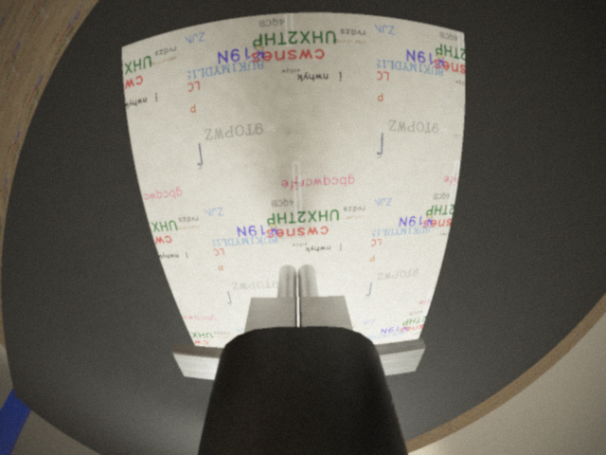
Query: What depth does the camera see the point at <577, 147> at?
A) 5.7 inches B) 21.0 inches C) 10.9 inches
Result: A
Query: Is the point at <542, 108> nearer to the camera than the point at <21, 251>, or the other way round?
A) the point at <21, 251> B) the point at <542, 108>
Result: B
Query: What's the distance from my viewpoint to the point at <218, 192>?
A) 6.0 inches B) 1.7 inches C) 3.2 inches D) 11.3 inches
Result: A
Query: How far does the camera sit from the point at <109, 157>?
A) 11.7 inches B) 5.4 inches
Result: B
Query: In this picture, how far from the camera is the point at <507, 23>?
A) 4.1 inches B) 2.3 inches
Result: A
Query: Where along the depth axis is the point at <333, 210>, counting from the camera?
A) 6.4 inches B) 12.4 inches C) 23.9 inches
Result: A
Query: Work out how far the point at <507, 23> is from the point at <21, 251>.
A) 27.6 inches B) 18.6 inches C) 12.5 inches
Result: B
